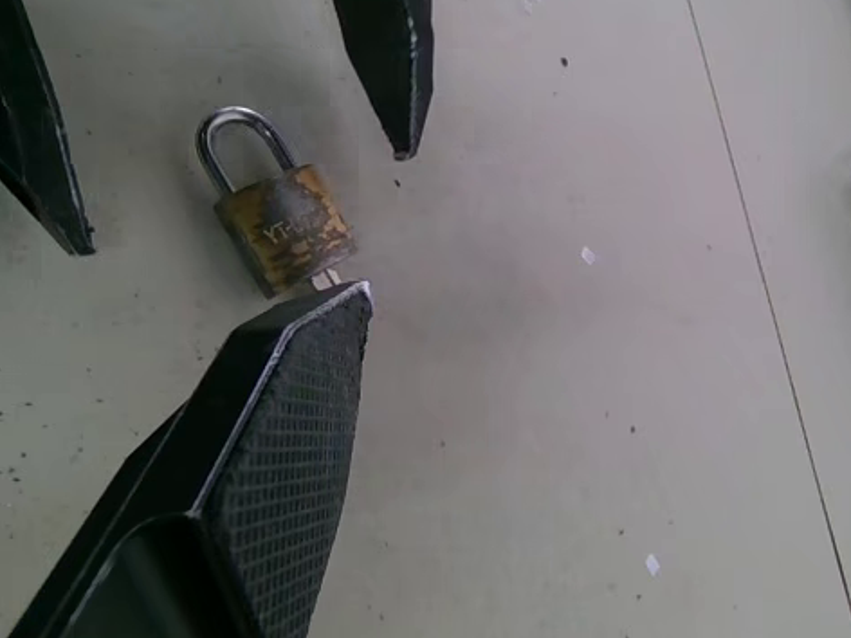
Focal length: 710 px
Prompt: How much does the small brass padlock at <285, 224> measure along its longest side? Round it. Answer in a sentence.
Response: Taking its longest dimension, the small brass padlock at <285, 224> measures about 0.04 m.

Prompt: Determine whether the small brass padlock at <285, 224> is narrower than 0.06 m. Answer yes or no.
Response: yes

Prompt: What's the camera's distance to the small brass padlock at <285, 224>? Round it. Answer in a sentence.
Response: The camera is separated from the small brass padlock at <285, 224> by 0.16 m.

